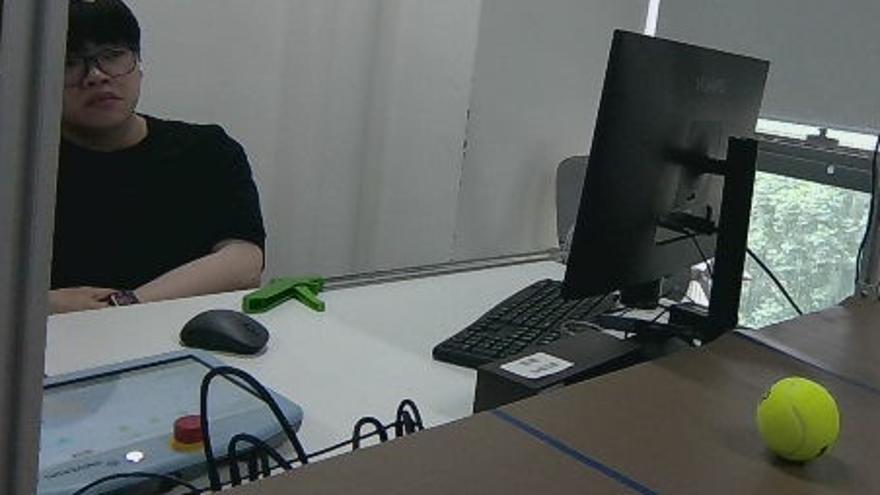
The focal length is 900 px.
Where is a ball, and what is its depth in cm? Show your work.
Location: (797, 414)
Edge pixels: (765, 395), (830, 444)
Size in the image = √((830 - 765)² + (444 - 395)²) = 81 px
Actual size ≈ 6.4 cm
Distance from the camera = focal length × actual size / size in the image = 900 × 6.4 / 81 = 71.1 cm
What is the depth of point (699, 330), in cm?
141.4
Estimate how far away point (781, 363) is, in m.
1.01
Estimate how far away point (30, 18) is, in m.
0.45
